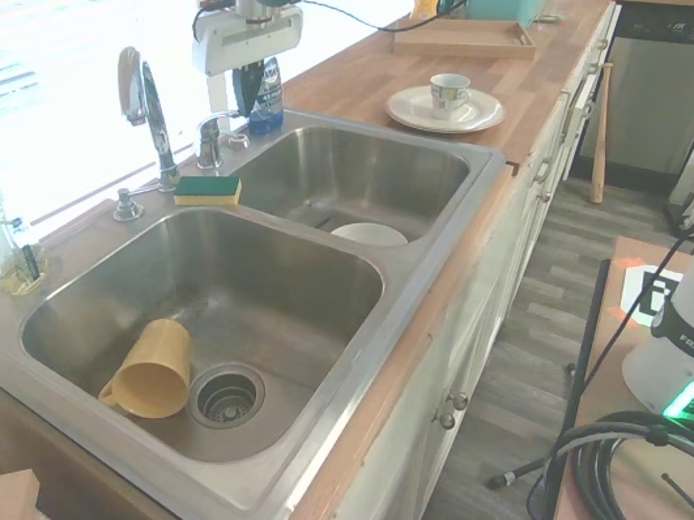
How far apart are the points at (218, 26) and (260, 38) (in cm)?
8.8
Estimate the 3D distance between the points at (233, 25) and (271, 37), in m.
0.085
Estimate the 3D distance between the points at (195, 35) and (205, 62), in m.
0.036
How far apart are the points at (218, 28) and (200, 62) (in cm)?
5.2
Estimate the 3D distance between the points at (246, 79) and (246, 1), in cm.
12.8
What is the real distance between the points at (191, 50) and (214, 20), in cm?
5.6
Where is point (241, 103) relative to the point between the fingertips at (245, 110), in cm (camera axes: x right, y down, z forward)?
-0.4, -0.7, -1.7
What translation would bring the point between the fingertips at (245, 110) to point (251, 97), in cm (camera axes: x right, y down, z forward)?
1.3, -1.7, -2.2
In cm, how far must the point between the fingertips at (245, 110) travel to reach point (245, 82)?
6.0
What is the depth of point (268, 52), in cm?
79.6
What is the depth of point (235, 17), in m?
0.712
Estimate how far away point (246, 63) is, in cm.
78.1
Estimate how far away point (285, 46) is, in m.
0.817
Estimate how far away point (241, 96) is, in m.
0.821
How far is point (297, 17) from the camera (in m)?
0.799
